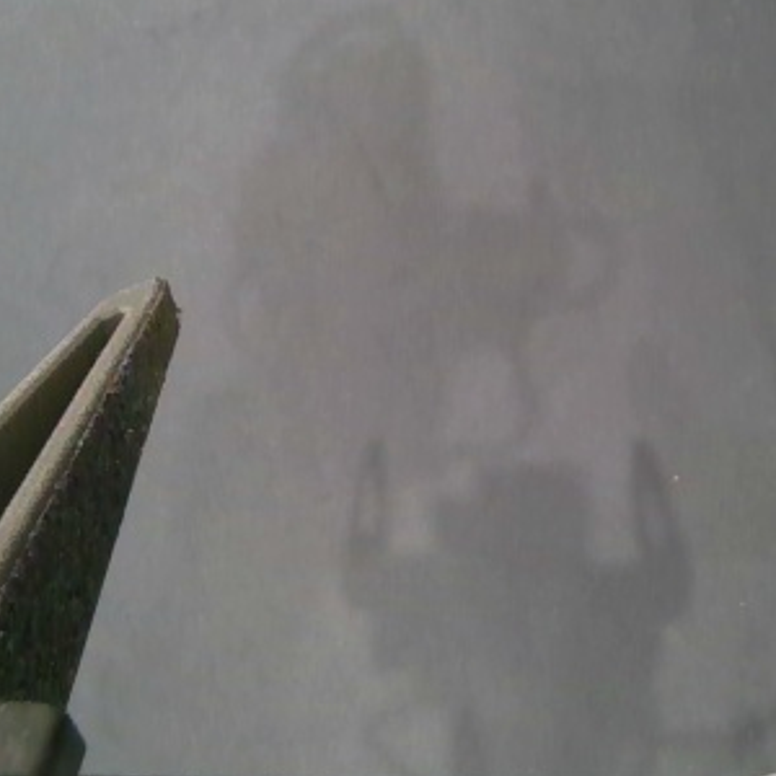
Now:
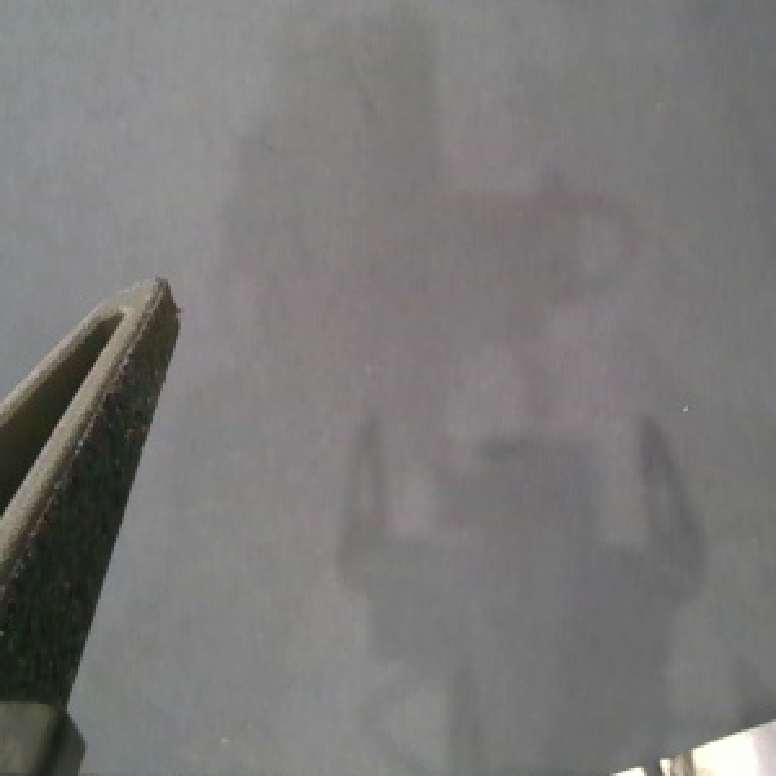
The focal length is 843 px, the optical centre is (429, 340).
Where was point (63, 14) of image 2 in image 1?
[88, 92]
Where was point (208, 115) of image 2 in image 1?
[225, 190]
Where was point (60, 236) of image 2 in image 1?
[82, 303]
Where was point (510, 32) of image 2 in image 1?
[513, 116]
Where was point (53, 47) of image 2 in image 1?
[78, 123]
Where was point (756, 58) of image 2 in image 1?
[745, 144]
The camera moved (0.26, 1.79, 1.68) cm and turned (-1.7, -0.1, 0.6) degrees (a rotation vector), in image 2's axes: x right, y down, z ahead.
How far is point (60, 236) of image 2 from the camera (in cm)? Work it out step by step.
Match in image 1: (82, 303)
Lens distortion: small
With the camera's turn undone = (82, 303) rotated by (1.7, 0.1, -0.6) degrees = (83, 282)
Shift in y = 282 - 236 = 46 px
Pixels from centre = 282 - 340 = -58 px
Depth = (focal length * move down - pixels from centre * move ahead) / shift = (843 * 1.79 - (-58) * 1.68) / 46 = (1508.97 - (-97.44)) / 46 = 1606.41 / 46 = 34.9 cm
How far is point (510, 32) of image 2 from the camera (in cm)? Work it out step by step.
Match in image 1: (513, 116)
Lens distortion: small
With the camera's turn undone = (513, 116) rotated by (1.7, 0.1, -0.6) degrees = (513, 88)
Shift in y = 88 - 32 = 56 px
Pixels from centre = 88 - 340 = -252 px
Depth = (focal length * move down - pixels from centre * move ahead) / shift = (843 * 1.79 - (-252) * 1.68) / 56 = (1508.97 - (-423.36)) / 56 = 1932.33 / 56 = 34.5 cm
